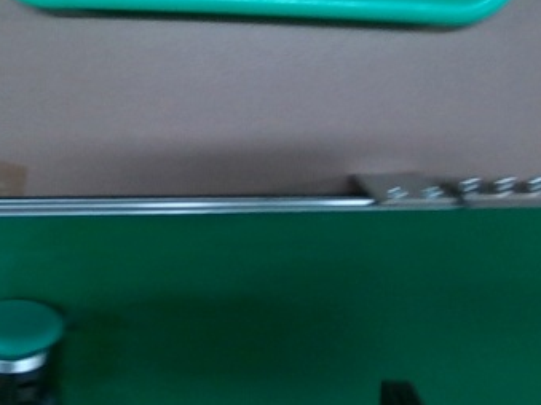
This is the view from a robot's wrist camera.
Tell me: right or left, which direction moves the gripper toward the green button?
left

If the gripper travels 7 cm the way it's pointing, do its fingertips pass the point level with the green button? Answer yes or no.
no

